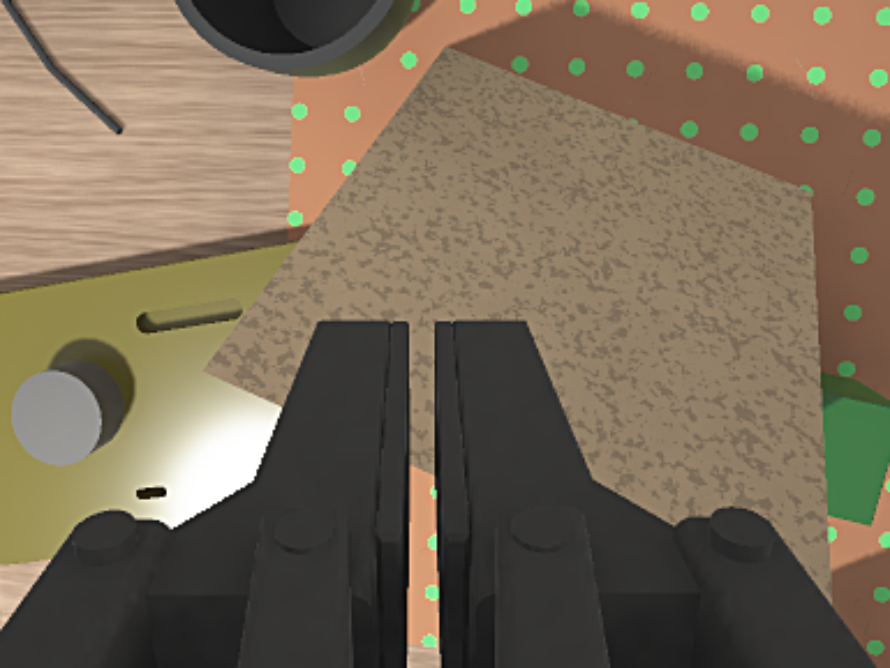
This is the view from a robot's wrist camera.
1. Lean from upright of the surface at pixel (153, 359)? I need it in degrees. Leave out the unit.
90
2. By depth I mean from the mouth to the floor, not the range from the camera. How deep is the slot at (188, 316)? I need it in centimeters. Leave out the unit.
0.6
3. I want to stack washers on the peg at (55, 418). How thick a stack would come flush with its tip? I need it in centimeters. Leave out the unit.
1.8
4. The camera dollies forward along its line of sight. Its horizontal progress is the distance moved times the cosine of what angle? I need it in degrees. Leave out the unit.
77
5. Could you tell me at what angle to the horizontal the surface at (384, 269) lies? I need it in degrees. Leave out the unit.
56
